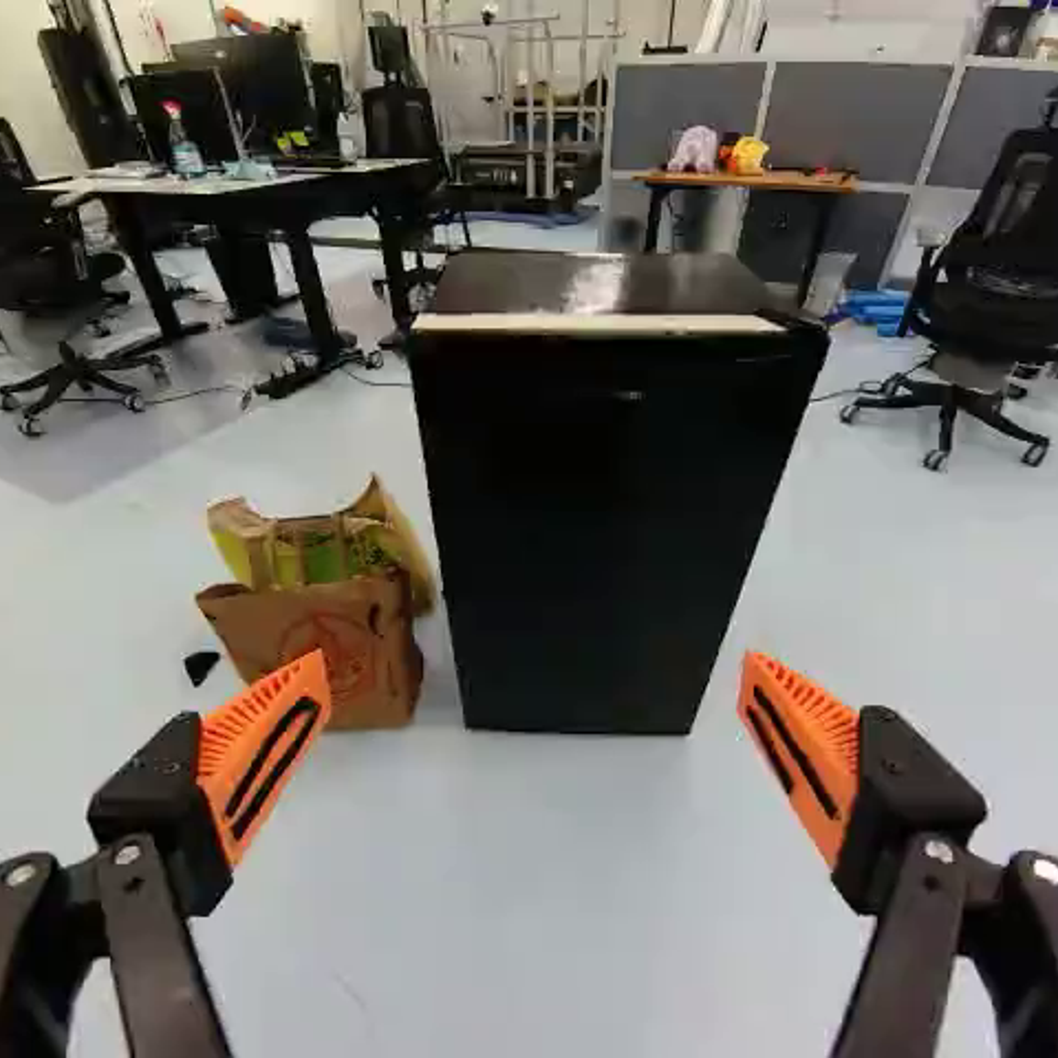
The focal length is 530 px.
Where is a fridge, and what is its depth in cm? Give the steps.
Pixel: (618, 519)
Edges: (428, 489), (774, 496)
Size in pixels = sqrt((774 - 428)^2 + (496 - 489)^2) = 346 px
Physical size: about 44.6 cm
Distance = focal length * physical size / size in pixels = 530 * 44.6 / 346 = 68.3 cm
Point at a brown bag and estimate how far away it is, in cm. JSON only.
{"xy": [382, 688], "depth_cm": 102.7}
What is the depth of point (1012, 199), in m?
1.456
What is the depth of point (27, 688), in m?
1.128
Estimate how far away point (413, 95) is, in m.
2.418
